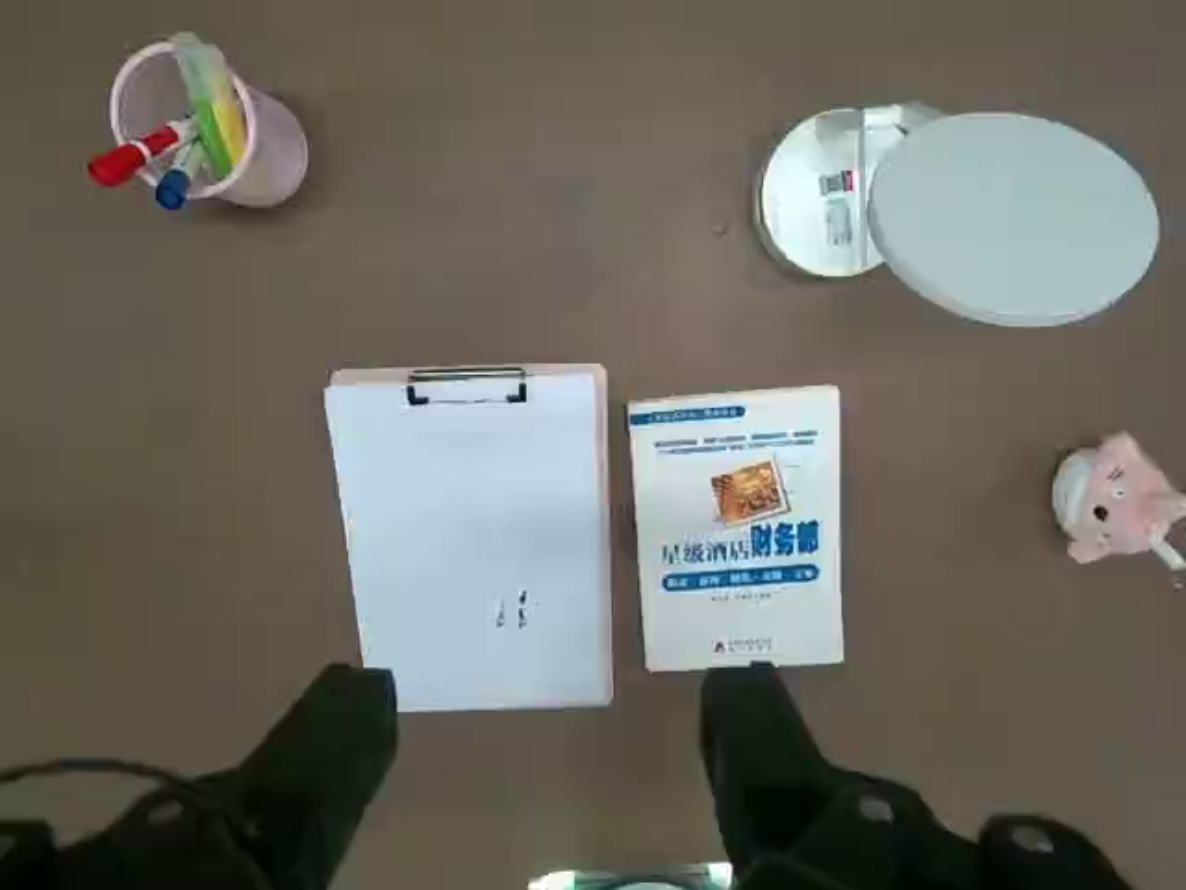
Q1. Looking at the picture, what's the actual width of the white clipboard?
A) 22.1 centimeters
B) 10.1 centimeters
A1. A

